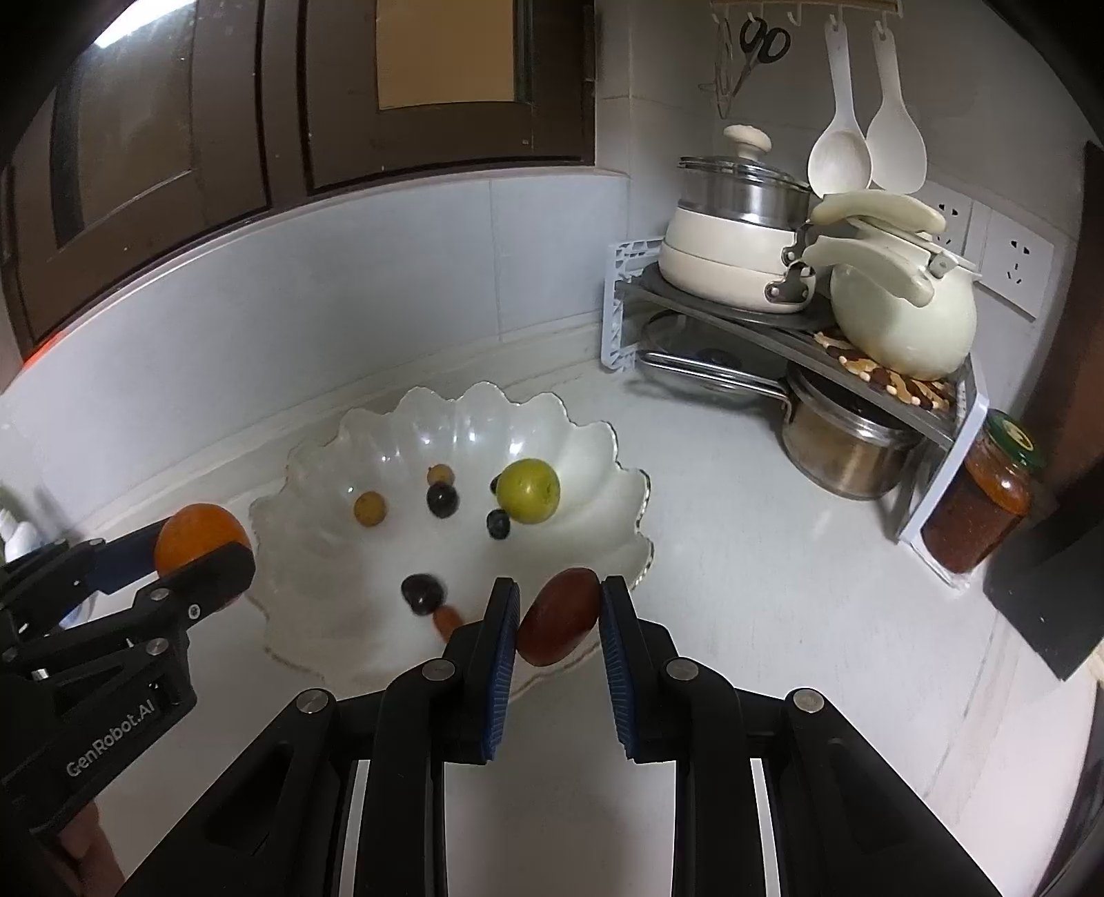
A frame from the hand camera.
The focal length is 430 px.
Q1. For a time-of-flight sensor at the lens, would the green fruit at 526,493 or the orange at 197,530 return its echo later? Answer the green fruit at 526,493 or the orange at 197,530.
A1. the green fruit

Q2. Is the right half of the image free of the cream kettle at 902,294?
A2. no

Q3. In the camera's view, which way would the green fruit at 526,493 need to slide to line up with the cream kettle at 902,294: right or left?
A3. right

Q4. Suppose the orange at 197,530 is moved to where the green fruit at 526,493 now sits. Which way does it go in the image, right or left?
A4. right

